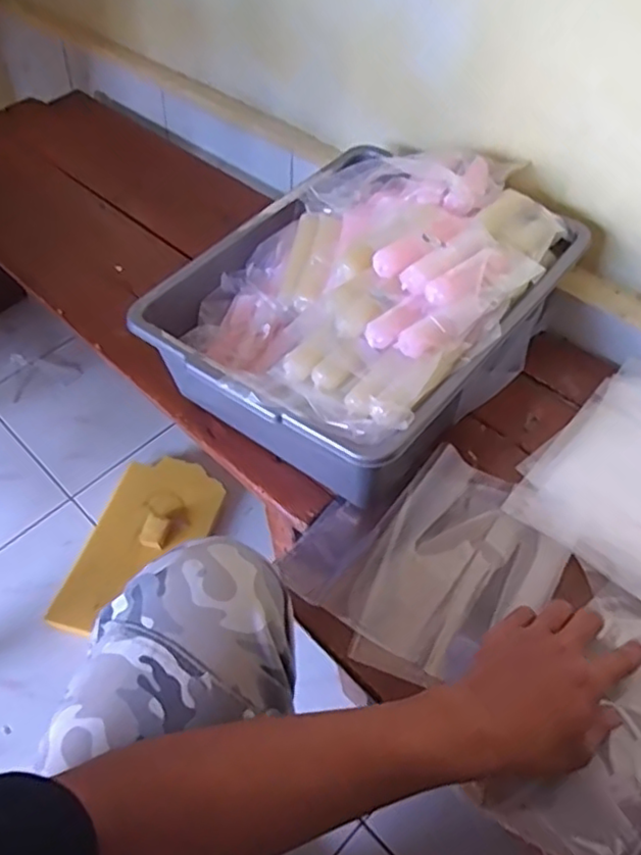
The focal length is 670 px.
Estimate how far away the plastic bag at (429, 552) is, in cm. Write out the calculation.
Opposite edges: (508, 484), (357, 660)
True size ≈ 20.4 cm
Apparent size = √((508 - 357)² + (660 - 484)²) = 232 px
Distance = focal length · true size / apparent size = 670 · 20.4 / 232 = 58.9 cm
